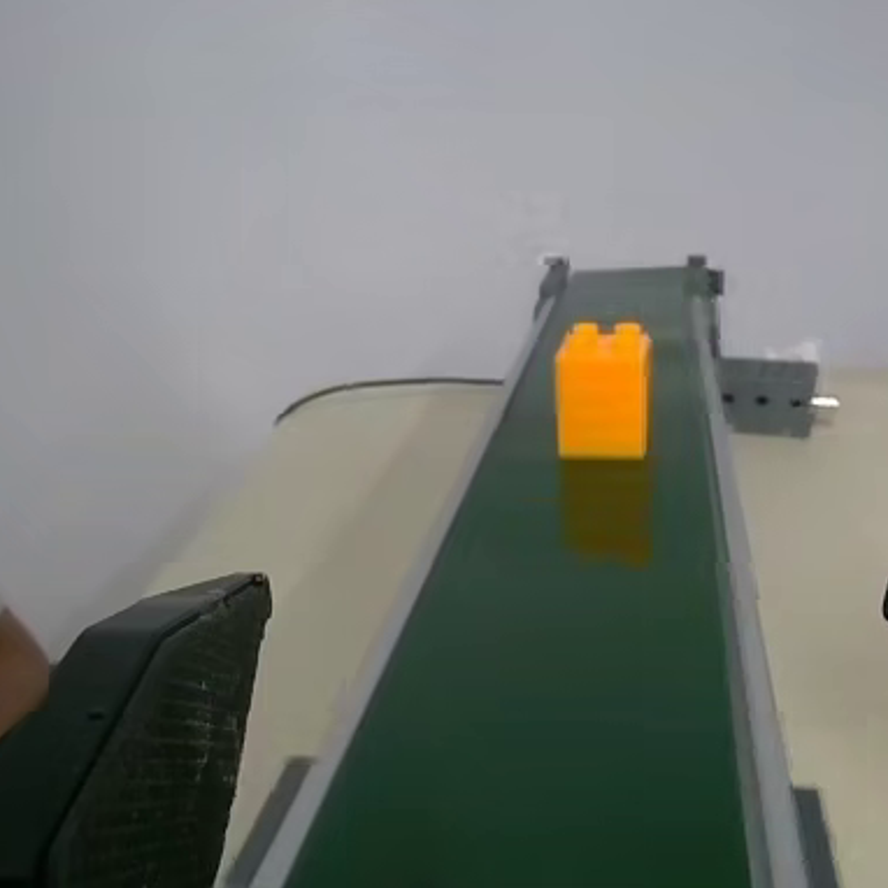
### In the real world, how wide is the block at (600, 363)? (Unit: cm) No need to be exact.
Approximately 3 cm

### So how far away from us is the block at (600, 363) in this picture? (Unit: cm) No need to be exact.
Approximately 29 cm

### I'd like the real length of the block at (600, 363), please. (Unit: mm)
Approximately 41 mm

